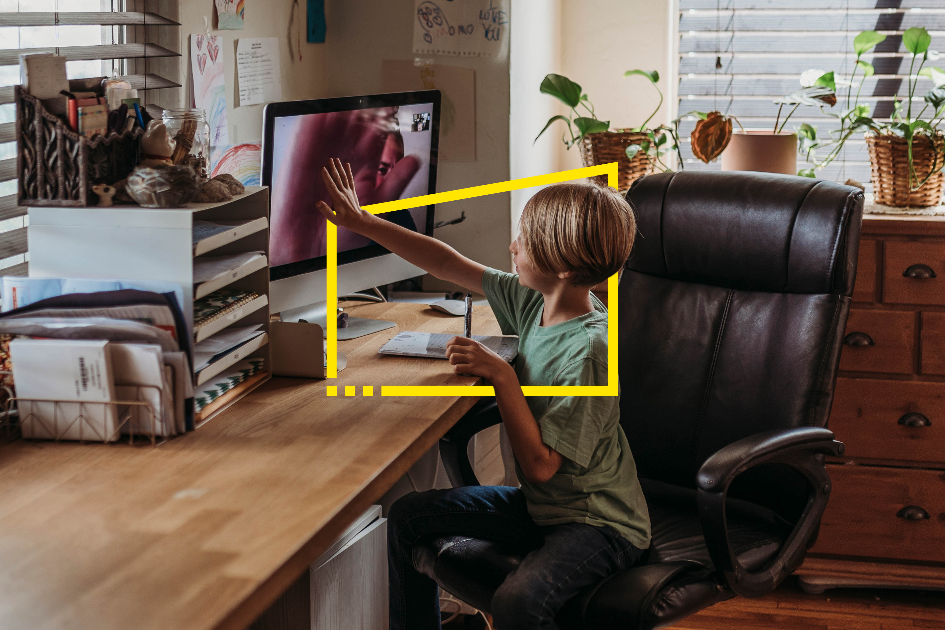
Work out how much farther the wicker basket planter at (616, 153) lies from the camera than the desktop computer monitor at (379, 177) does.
0.66 m
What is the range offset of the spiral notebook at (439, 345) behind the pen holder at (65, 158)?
0.47 m
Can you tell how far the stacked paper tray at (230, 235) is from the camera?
2.40 m
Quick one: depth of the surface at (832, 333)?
2.52 m
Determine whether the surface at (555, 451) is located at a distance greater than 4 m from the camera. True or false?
false
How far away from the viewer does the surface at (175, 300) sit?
2.26 m
